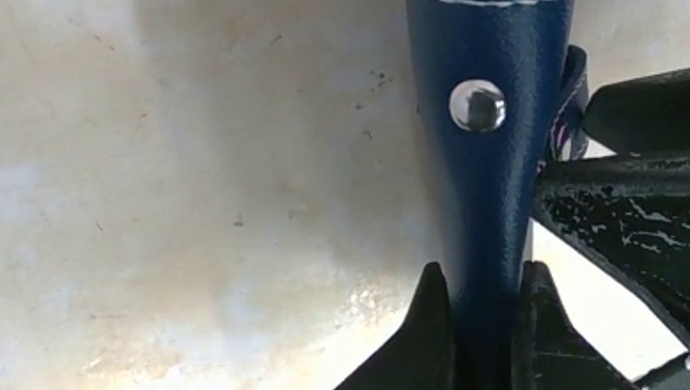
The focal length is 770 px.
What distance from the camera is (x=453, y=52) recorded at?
0.280ft

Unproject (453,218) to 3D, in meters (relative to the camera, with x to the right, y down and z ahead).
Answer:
(0.014, 0.003, 0.097)

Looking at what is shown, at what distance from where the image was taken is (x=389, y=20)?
0.150 m

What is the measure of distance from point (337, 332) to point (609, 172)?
3.15 inches

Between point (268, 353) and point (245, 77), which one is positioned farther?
point (268, 353)

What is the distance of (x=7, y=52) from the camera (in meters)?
0.127

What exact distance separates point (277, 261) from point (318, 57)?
4.4cm

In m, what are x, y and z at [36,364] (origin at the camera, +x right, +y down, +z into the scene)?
(-0.055, 0.031, 0.154)

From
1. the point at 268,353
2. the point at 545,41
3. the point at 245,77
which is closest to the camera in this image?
the point at 545,41

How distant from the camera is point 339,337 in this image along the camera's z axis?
0.598 ft

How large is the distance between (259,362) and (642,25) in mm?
119

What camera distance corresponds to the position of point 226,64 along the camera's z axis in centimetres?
14.1

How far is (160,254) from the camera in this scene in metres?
0.154

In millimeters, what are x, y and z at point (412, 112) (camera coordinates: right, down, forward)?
(15, -17, 162)

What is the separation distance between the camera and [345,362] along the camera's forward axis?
0.612 feet

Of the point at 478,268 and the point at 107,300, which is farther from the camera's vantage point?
the point at 107,300

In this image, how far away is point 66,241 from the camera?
0.145m

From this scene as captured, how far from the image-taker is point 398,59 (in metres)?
0.155

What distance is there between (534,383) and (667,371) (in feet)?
0.636

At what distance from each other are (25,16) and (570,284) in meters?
0.147

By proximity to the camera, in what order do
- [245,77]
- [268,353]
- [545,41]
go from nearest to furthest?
[545,41] → [245,77] → [268,353]

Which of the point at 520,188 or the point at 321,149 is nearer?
the point at 520,188

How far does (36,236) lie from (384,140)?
0.066m
